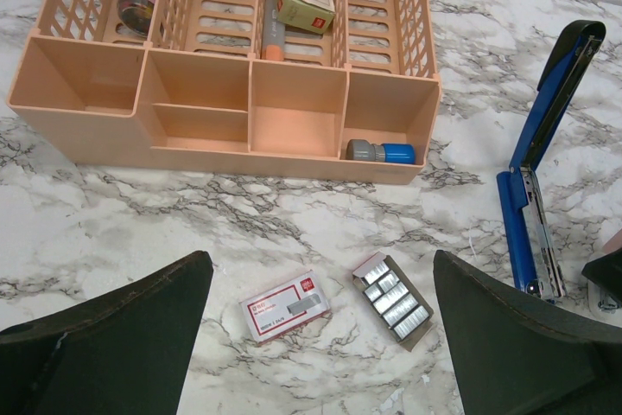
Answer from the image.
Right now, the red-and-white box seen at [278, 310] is 17.9 cm from the gripper tips.
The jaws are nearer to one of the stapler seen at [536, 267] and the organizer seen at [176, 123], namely the organizer.
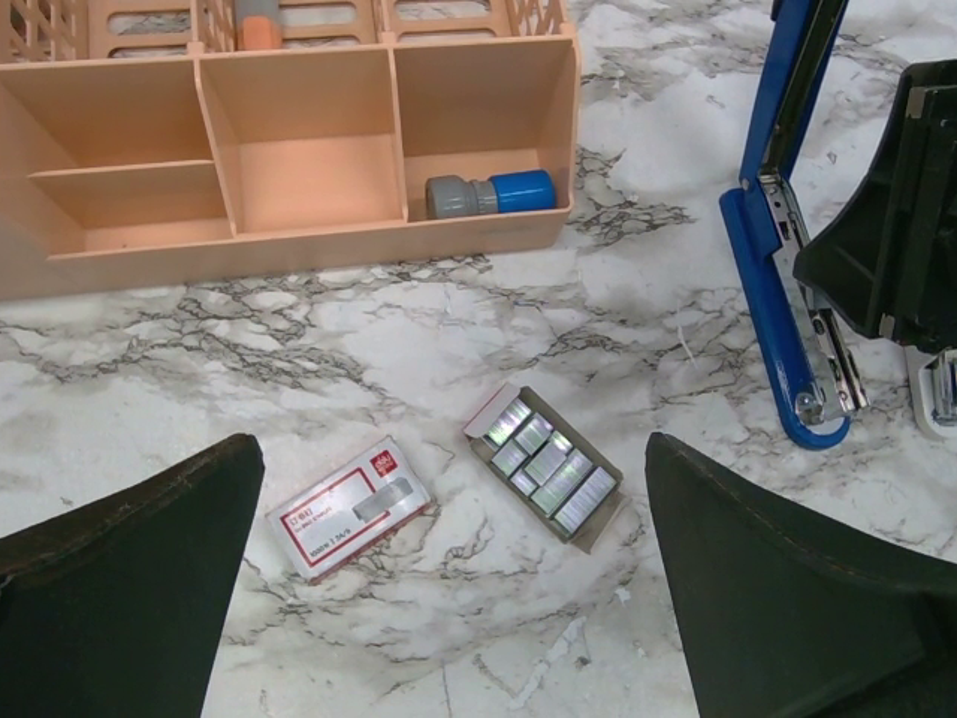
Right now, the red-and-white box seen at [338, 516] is 16.7 cm from the gripper tips.
